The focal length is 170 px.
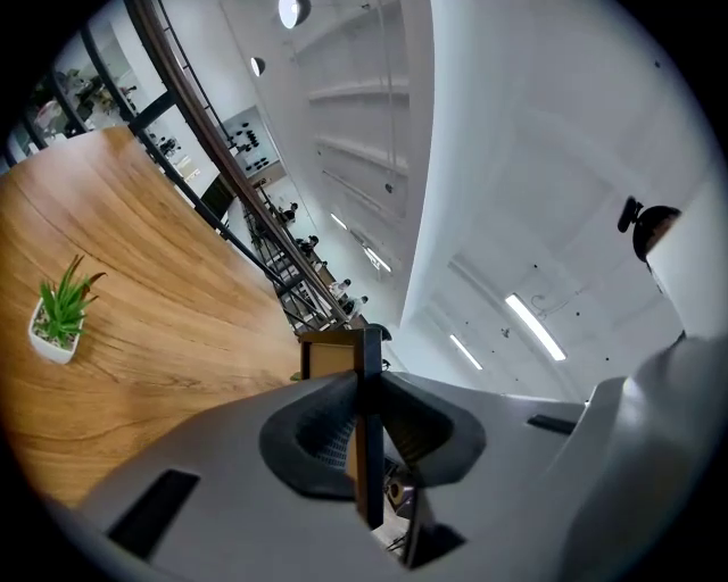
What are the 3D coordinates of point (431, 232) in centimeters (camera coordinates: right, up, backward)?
(81.2, 68.6, -194.6)

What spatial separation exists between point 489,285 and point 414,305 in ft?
5.932

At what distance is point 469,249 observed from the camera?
2839mm

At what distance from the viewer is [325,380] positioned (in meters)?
0.087

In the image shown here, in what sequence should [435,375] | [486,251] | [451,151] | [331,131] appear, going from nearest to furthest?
[451,151]
[486,251]
[331,131]
[435,375]

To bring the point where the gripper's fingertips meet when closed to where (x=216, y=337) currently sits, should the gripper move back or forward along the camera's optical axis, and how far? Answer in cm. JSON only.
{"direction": "forward", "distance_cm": 19.2}

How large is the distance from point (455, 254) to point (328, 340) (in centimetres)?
359.9

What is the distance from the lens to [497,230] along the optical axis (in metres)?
2.171

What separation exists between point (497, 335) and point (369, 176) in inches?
185.97

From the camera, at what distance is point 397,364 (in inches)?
190.37

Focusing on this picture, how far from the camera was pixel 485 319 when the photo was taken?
335.8 cm

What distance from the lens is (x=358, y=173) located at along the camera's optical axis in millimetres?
3824

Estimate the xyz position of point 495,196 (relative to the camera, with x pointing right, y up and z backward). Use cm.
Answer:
(184.8, 131.7, -190.4)

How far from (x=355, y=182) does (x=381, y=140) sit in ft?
5.580

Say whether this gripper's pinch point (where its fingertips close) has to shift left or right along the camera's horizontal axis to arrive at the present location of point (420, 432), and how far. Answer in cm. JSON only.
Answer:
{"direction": "right", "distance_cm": 1.9}

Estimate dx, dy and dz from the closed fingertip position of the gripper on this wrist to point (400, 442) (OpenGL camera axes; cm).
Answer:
(1.3, -3.4, 3.3)

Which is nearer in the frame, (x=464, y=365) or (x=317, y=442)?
(x=317, y=442)

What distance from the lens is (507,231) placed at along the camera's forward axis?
6.674ft

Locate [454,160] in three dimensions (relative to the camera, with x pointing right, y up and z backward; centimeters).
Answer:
(78.9, 112.9, -119.9)

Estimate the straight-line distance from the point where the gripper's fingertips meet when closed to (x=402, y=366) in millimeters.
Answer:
5321

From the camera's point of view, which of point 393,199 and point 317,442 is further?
point 393,199

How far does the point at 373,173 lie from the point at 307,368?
13.849ft

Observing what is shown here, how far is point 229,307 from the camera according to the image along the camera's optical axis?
0.412 m

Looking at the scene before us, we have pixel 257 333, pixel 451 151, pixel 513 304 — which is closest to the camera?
pixel 257 333

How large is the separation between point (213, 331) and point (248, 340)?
0.125m

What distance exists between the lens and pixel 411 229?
1802 millimetres

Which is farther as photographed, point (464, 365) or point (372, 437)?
point (464, 365)
